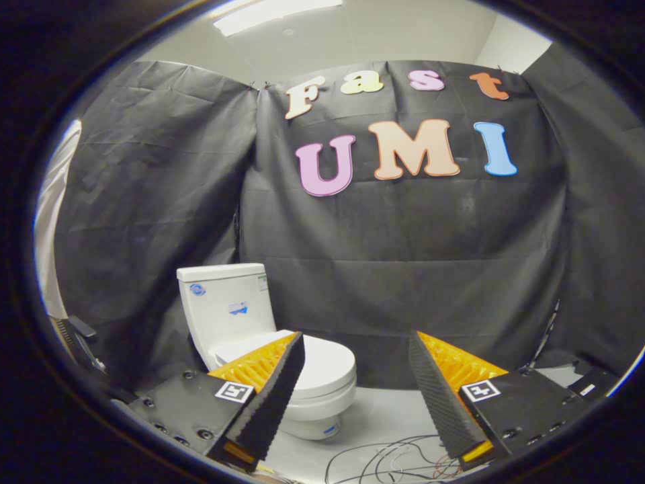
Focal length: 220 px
Is the distance from the camera to the point at (228, 150) smaller than the distance from the camera to the tank at (226, 309)?
a) No
b) Yes

a

In this picture, how far from the camera is the white toilet at (324, 396)?
a) 795 millimetres
b) 1150 millimetres
c) 380 millimetres
d) 550 millimetres

c

how far behind the point at (476, 186), depth-wise, is the point at (324, 273)?
a) 598 millimetres
b) 396 millimetres
c) 262 millimetres
d) 905 millimetres

c

The point at (495, 105) — depth?
a) 348 millimetres
b) 577 millimetres

b

Would you say the point at (424, 411) is behind the point at (216, 135), depth-wise, from the camera's view?
a) Yes
b) No

b

The point at (348, 402) closer than 300 millimetres to the lens?
a) No
b) Yes

a

